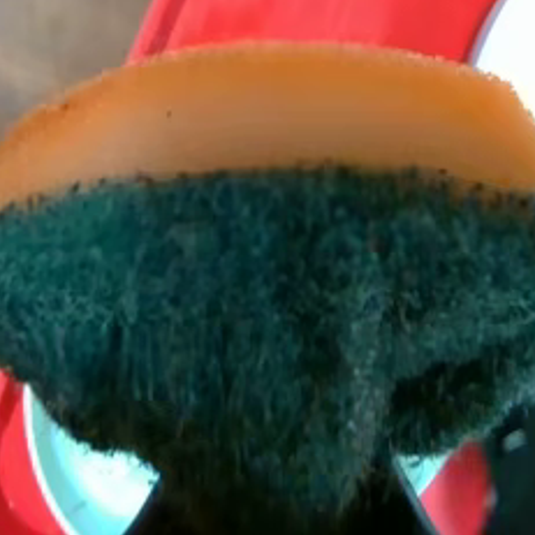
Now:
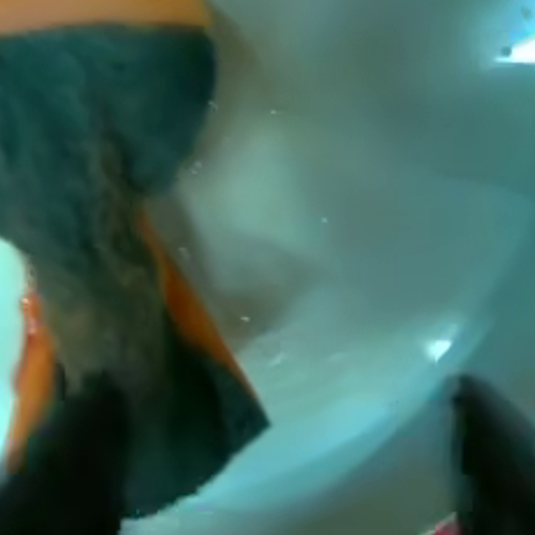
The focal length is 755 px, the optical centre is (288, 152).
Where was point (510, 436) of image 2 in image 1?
on the gripper
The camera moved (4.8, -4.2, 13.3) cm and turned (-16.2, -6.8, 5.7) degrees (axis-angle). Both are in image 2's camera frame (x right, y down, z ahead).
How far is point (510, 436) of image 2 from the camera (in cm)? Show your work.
Same point in image 1: it moves with the camera, so can't triangulate
Depth ≈ 7.5 cm
